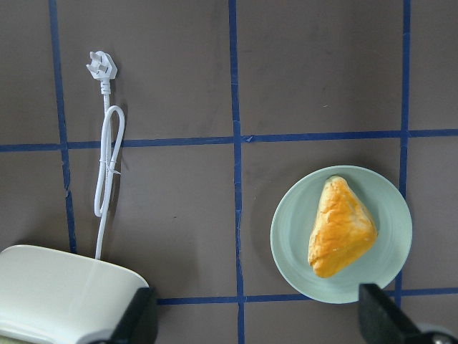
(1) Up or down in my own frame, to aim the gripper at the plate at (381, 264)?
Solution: Down.
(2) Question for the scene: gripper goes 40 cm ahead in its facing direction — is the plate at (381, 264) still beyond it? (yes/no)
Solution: No.
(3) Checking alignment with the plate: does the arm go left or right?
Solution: Right.
